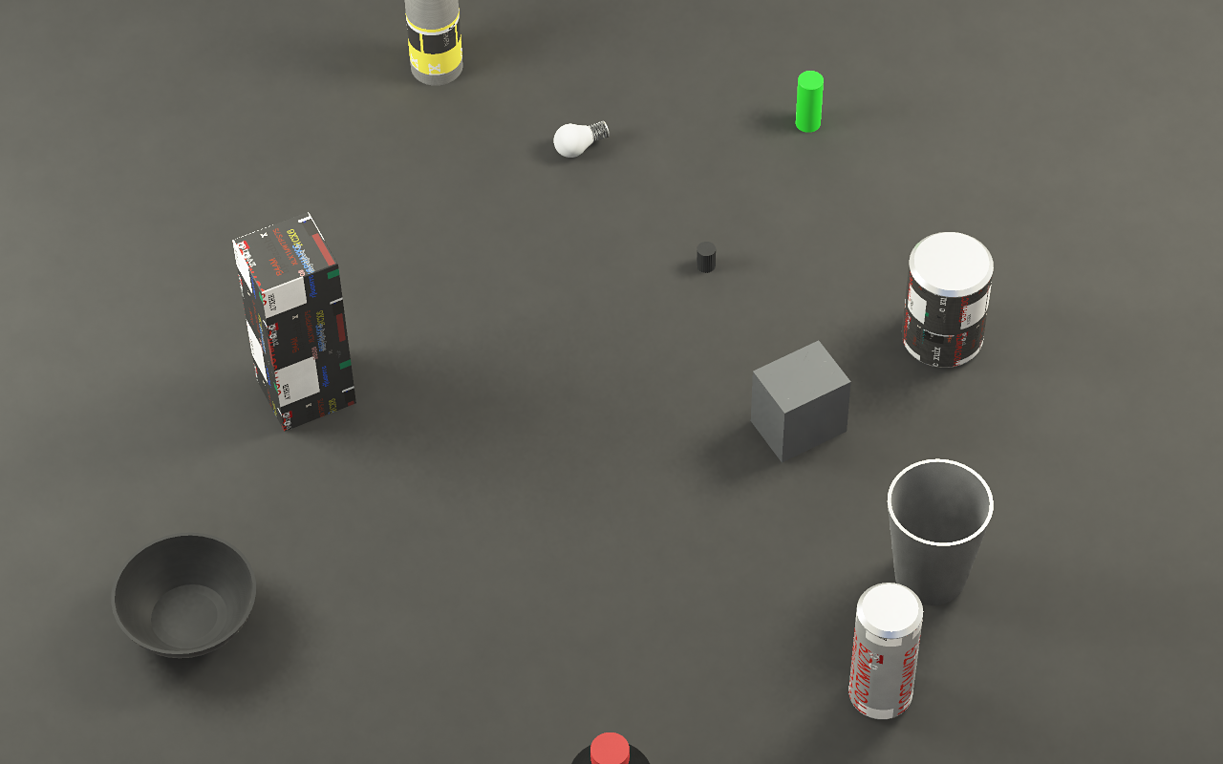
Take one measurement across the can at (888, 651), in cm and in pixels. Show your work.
Real size ≈ 5.1 cm
Endpoints: (853, 648), (917, 654)
Size in the image = √((917 - 853)² + (654 - 648)²) = 64 px
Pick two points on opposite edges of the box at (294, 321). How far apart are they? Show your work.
Real size ≈ 8.8 cm
Endpoints: (248, 329), (344, 313)
Size in the image = √((344 - 248)² + (329 - 313)²) = 97 px
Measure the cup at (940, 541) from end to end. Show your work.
Real size ≈ 12.6 cm
Endpoints: (940, 459), (940, 604)
Size in the image = 604 - 459 = 145 px
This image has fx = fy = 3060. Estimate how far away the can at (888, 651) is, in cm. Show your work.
Distance from the camera = focal length × real size / size in the image = 3060 × 5.1 / 64 = 243.8 cm
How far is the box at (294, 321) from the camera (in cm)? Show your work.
Distance from the camera = focal length × real size / size in the image = 3060 × 8.8 / 97 = 277.6 cm
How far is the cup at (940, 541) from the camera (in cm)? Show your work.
Distance from the camera = focal length × real size / size in the image = 3060 × 12.6 / 145 = 265.9 cm
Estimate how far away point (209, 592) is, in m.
2.616
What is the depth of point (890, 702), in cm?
251.3
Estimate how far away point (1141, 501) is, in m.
2.667
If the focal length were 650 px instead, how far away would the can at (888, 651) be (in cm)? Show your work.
Distance from the camera = focal length × real size / size in the image = 650 × 5.1 / 64 = 51.8 cm
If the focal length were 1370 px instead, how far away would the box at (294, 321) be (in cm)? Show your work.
Distance from the camera = focal length × real size / size in the image = 1370 × 8.8 / 97 = 124.3 cm
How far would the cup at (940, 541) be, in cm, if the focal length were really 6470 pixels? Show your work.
Distance from the camera = focal length × real size / size in the image = 6470 × 12.6 / 145 = 562.2 cm
